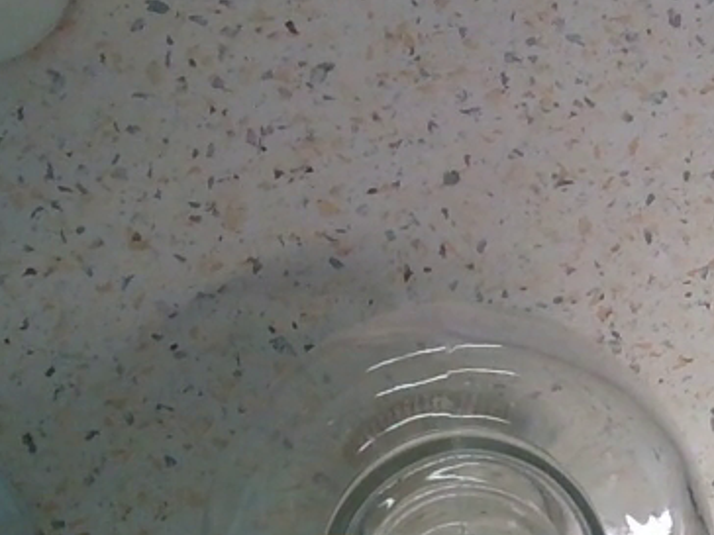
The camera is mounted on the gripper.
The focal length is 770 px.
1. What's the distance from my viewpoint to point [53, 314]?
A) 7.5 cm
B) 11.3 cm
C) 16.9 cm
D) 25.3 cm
C)
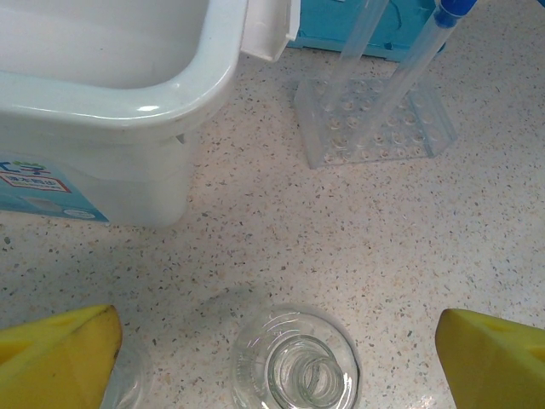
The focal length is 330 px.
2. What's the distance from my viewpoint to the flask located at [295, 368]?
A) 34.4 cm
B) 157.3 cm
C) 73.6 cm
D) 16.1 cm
D)
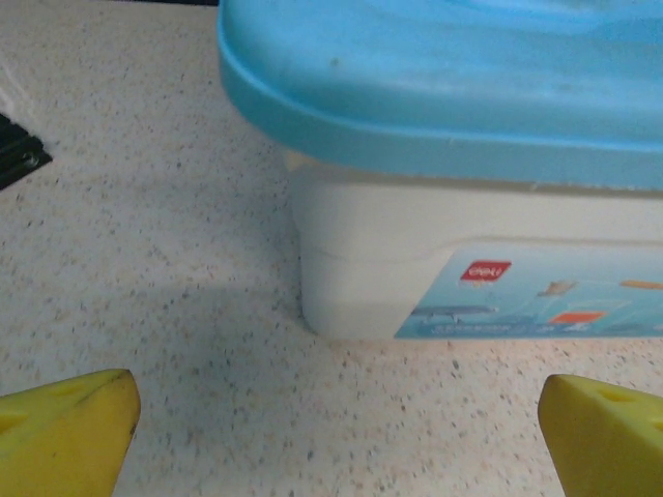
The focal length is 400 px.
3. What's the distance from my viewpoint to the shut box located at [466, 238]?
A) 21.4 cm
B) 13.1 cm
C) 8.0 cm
B)
